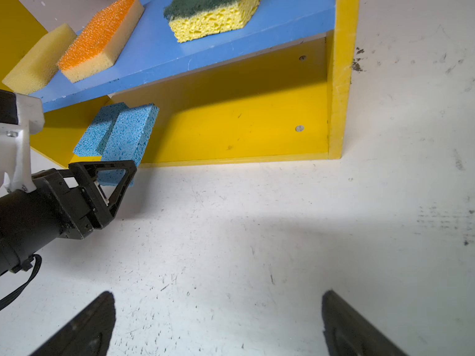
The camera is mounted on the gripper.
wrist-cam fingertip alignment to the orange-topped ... Left: 13.1 centimeters, up: 10.2 centimeters.
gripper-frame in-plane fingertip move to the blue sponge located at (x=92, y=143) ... Left: 24.9 centimeters, down: 2.9 centimeters.
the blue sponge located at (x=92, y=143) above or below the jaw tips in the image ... Above.
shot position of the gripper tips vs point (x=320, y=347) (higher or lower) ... Higher.
